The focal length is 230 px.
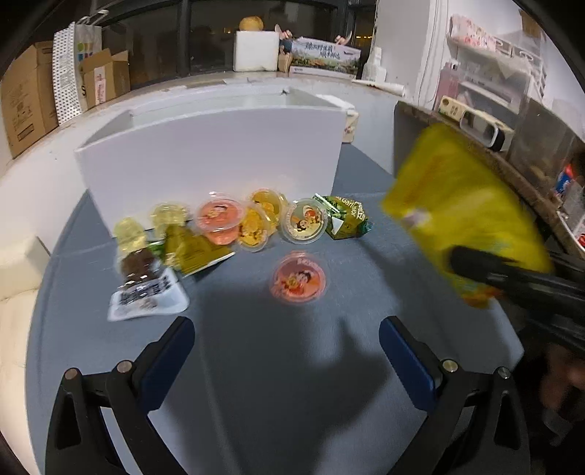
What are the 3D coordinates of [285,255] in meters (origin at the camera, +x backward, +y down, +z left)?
(-0.216, 0.002, 0.003)

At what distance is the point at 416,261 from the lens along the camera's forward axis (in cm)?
22.5

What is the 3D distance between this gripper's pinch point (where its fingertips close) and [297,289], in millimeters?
47

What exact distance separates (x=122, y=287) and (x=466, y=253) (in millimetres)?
277

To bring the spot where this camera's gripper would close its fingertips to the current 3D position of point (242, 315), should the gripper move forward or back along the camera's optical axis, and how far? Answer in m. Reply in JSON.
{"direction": "forward", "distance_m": 0.041}

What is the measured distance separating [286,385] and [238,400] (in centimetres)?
3.5

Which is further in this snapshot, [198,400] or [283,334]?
[283,334]

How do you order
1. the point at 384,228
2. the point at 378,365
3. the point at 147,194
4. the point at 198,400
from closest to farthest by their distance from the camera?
the point at 198,400
the point at 378,365
the point at 147,194
the point at 384,228

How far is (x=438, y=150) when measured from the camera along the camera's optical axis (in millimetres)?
106

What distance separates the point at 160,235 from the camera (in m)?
0.204

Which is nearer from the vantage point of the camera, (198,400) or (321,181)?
(198,400)

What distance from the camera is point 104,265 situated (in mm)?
186

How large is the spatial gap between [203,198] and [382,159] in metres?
0.698

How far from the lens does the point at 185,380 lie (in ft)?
0.426

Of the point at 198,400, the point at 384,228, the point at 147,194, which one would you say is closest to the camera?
the point at 198,400

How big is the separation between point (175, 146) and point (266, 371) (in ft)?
0.665

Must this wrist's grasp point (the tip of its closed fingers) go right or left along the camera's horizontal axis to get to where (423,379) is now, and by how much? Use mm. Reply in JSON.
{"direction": "right", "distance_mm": 49}

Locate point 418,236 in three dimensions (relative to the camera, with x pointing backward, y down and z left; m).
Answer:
(-0.129, -0.010, -0.084)

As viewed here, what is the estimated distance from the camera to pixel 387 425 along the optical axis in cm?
11.5

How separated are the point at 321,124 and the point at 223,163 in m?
0.107

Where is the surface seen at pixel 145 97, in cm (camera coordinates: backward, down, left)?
(-32.6, -33.9, 31.1)

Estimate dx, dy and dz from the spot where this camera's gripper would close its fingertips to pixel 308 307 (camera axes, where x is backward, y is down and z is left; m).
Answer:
(-0.050, 0.010, -0.017)

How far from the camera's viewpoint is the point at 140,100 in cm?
32.3

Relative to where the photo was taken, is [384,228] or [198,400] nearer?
[198,400]

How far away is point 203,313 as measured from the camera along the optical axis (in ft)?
0.551

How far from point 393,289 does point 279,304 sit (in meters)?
0.109

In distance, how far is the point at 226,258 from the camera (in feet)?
0.667
